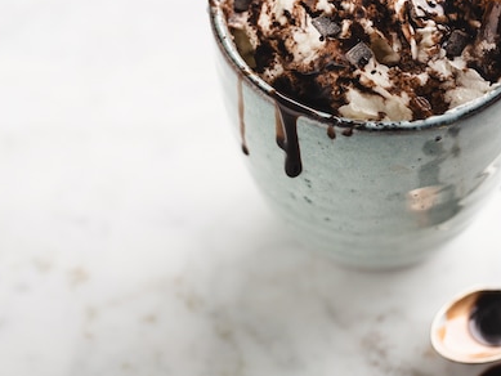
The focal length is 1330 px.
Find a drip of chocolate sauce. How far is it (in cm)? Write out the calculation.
Pixel: (287, 137)
Edges: (280, 97), (294, 175)
Span in the image = √((294 - 280)² + (175 - 97)²) = 79 px
Real span ≈ 2.0 cm
Depth = focal length · real span / span in the image = 1330 · 2.0 / 79 = 33.7 cm
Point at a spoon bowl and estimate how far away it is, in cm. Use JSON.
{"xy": [488, 323], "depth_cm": 39.1}
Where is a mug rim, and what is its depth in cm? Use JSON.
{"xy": [299, 106], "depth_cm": 33.0}
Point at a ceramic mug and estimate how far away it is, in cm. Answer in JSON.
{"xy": [421, 156], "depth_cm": 33.5}
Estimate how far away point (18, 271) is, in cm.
40.8
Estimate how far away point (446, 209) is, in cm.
36.4
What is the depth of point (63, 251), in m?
0.41
